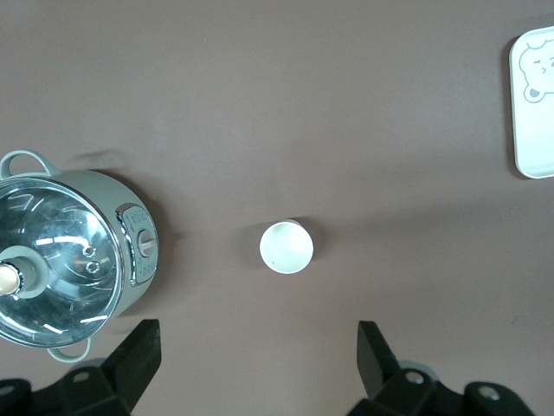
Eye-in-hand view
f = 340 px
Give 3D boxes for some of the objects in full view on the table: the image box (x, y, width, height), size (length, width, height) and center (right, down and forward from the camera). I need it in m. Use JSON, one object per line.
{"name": "white round cup", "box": [260, 219, 53, 55], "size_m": [0.076, 0.075, 0.074], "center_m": [0.016, 0.056, 0.532]}

